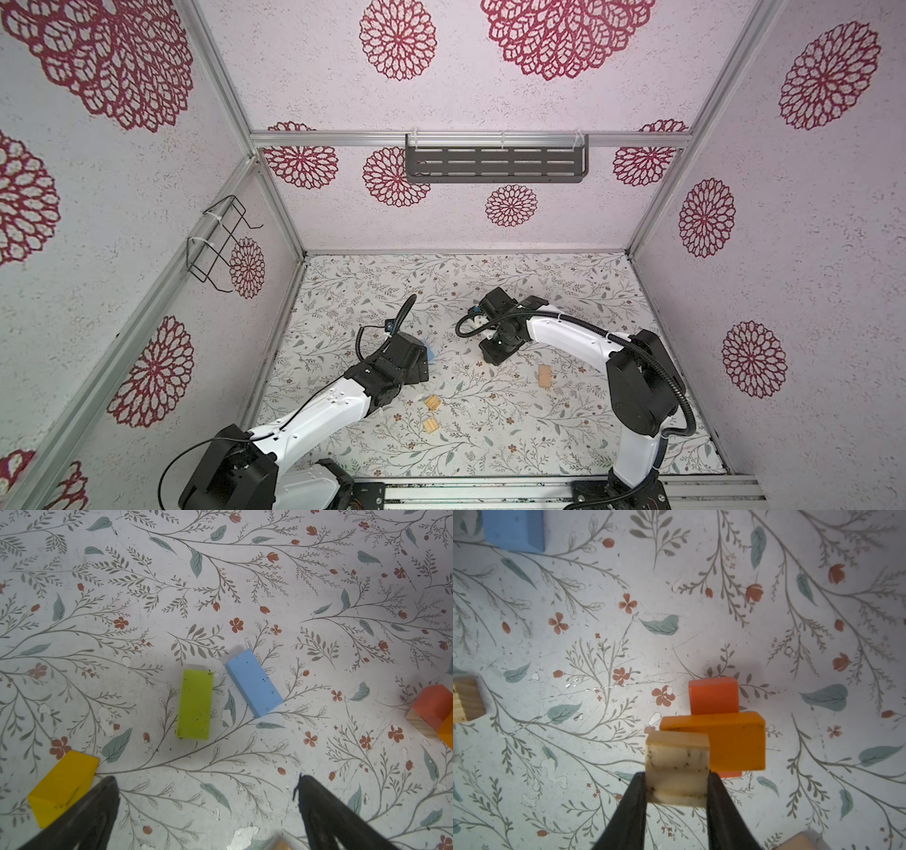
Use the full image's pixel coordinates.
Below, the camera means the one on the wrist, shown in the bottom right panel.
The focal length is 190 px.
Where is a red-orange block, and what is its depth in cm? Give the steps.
Pixel: (714, 697)
Opposite edges: (689, 697), (739, 694)
Span in the image = √((739 - 689)² + (697 - 694)²) = 50 px
True span ≈ 3.0 cm
Distance = focal length · true span / span in the image = 190 · 3.0 / 50 = 11.4 cm
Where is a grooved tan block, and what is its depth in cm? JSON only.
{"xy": [677, 760], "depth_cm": 8.9}
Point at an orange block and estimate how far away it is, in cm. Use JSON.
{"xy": [736, 745], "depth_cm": 10.3}
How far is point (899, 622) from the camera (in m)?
0.13
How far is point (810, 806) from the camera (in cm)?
15.8
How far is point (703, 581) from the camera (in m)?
0.13
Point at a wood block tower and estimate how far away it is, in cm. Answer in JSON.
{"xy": [745, 725], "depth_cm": 10.1}
